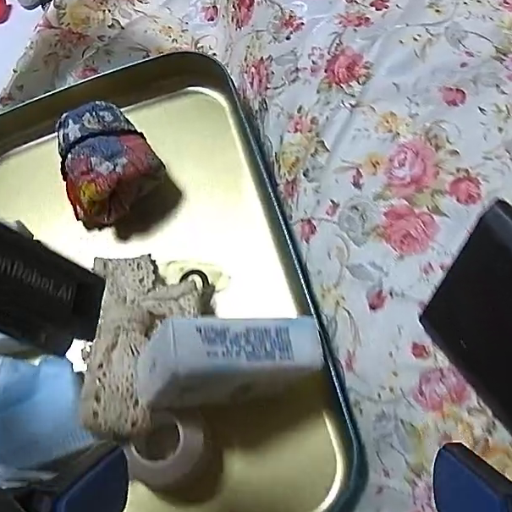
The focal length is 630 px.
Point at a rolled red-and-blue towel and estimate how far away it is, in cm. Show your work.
Pixel: (105, 164)
Opposite edges: (66, 189), (135, 128)
Apparent size = √((135 − 66)² + (189 − 128)²) = 92 px
Real size ≈ 5.2 cm
Distance = focal length × real size ÷ apparent size = 630 × 5.2 ÷ 92 = 35.6 cm
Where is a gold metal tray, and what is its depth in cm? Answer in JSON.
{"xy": [278, 494], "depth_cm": 29.5}
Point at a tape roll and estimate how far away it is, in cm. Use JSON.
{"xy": [173, 444], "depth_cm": 30.0}
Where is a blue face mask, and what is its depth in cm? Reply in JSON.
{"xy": [15, 410], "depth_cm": 28.5}
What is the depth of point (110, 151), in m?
0.33
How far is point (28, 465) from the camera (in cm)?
27.5
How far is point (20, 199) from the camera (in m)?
0.38
